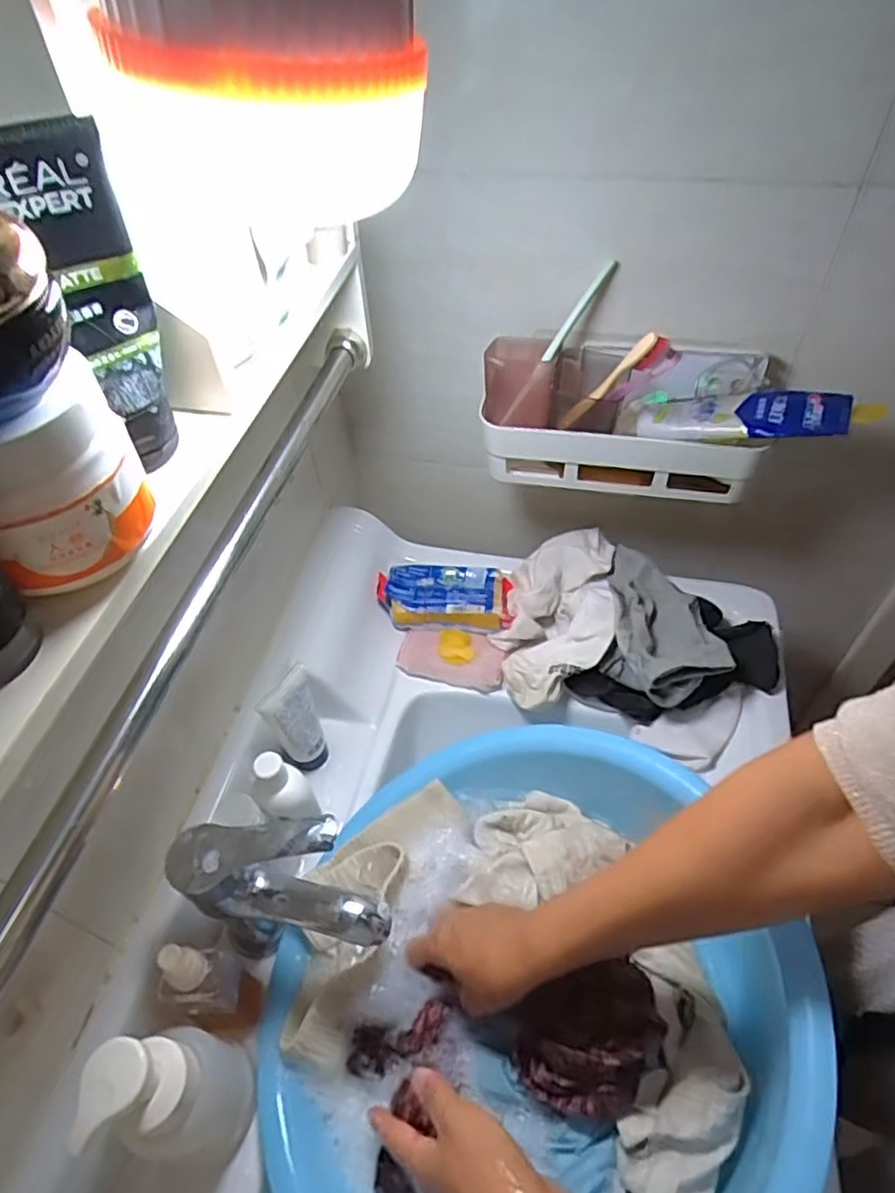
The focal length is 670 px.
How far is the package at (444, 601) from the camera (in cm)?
71.3
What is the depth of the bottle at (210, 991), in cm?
44.9
